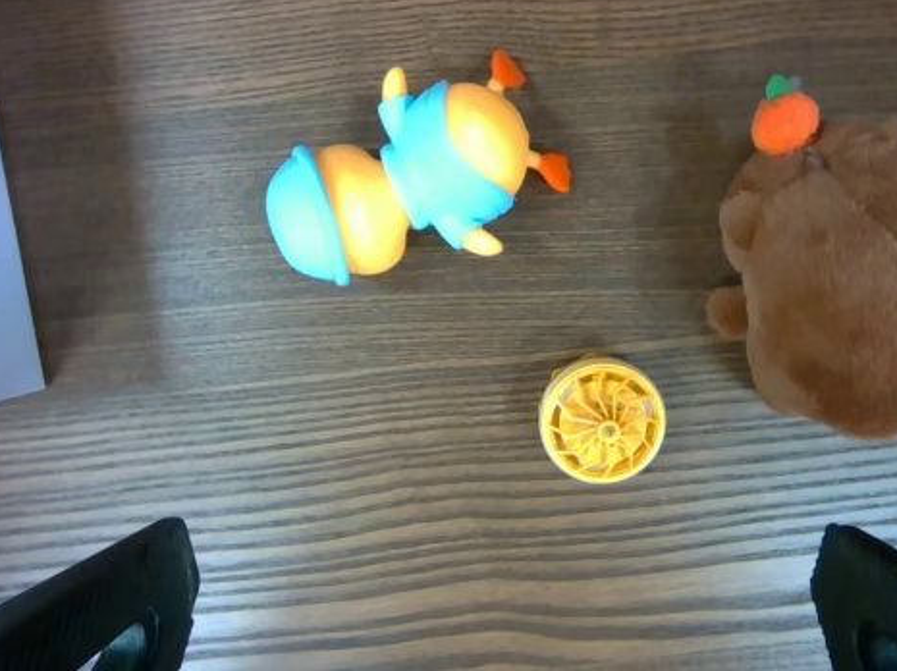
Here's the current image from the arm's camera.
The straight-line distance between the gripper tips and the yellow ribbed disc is 16.0 centimeters.
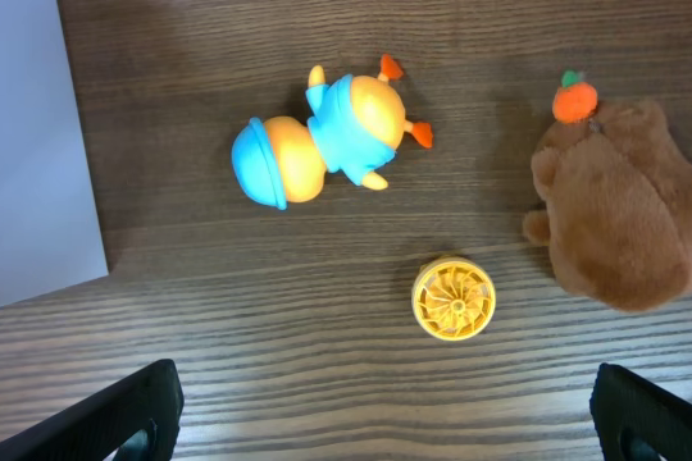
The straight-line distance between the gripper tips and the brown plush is 15.2 centimeters.
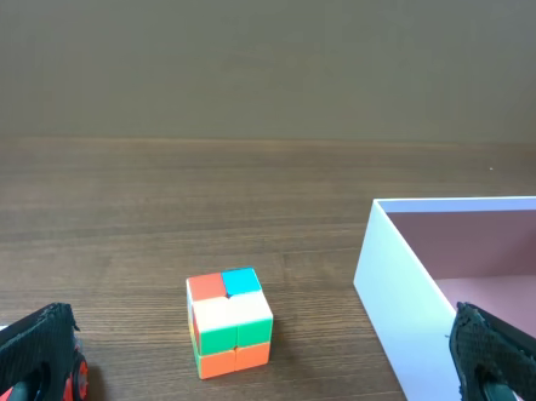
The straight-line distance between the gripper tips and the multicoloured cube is 16.6 centimeters.
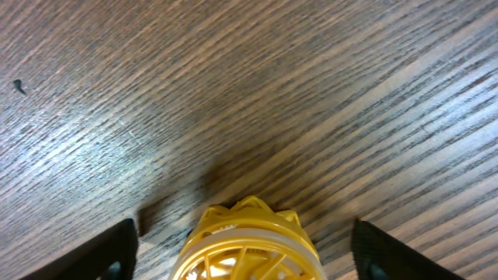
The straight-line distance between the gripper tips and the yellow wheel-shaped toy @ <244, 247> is 2.3 centimeters.
